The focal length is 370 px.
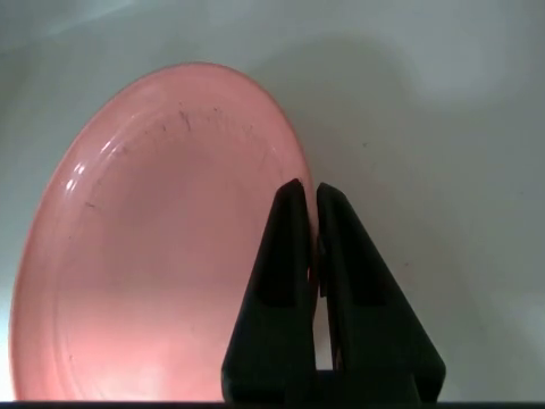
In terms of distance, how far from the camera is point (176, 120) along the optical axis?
17.6 centimetres

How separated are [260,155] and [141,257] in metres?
0.083

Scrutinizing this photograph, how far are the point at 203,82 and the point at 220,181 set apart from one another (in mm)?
43

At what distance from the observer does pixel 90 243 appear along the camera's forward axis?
0.193m

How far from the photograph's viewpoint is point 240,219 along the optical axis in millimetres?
162

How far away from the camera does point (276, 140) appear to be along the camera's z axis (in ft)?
0.459

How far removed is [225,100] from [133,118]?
0.056 meters

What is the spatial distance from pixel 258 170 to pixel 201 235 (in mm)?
43

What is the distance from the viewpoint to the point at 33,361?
0.172 metres

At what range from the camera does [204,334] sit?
0.157 metres

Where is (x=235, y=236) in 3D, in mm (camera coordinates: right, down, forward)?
(-16, 14, 162)

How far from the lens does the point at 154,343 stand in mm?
168

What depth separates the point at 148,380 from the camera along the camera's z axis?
0.529 ft

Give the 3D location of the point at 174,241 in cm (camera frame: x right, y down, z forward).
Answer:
(-4.7, 1.8, 17.9)

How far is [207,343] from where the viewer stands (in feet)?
0.509

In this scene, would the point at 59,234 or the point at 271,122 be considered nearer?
the point at 271,122

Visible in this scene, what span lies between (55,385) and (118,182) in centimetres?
9.7

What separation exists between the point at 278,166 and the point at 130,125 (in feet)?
0.290

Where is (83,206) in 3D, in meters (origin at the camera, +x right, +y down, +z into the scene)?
(-0.097, 0.001, 0.195)
